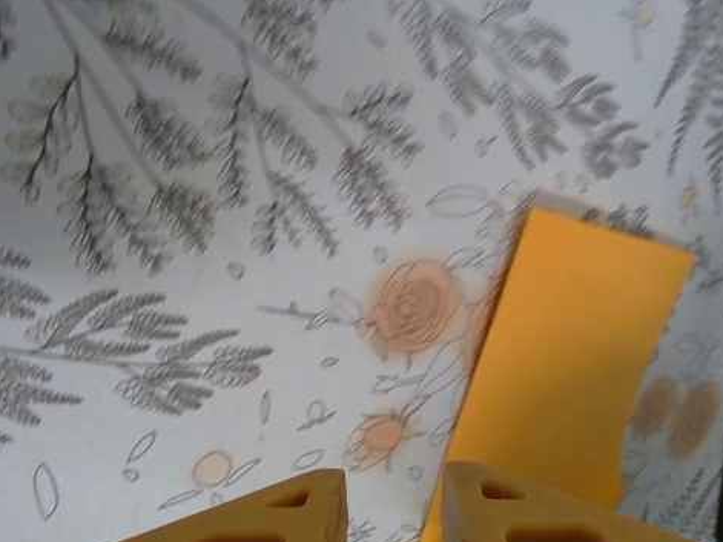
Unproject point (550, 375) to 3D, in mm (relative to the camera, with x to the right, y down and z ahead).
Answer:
(64, 35, 203)

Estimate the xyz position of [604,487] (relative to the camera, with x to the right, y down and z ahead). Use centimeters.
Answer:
(10.0, 8.9, 24.4)

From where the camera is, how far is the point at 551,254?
7.33 inches

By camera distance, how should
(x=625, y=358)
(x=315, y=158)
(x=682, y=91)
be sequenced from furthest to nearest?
(x=625, y=358), (x=682, y=91), (x=315, y=158)

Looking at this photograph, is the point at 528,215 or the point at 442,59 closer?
the point at 442,59

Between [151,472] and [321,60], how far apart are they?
98 mm

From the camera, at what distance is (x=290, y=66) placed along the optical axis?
12.7 centimetres

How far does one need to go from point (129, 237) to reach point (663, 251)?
0.611 ft

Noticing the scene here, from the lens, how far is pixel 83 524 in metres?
0.131

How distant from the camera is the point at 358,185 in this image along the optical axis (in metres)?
0.144

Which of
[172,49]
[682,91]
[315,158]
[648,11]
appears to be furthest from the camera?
[682,91]

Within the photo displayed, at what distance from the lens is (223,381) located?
139mm

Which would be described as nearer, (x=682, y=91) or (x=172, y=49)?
(x=172, y=49)

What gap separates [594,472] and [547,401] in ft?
0.180

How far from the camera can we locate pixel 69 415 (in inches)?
4.86

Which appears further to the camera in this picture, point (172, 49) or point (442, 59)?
point (442, 59)

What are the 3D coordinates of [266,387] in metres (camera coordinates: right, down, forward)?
(-0.023, 0.028, 0.146)

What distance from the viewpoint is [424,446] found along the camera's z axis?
0.181 meters

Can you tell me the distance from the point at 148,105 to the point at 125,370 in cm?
5.4

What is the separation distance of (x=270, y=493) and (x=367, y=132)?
87 millimetres

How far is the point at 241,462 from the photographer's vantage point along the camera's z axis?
0.148 m

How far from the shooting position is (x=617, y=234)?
202 millimetres

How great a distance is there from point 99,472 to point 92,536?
0.016 metres
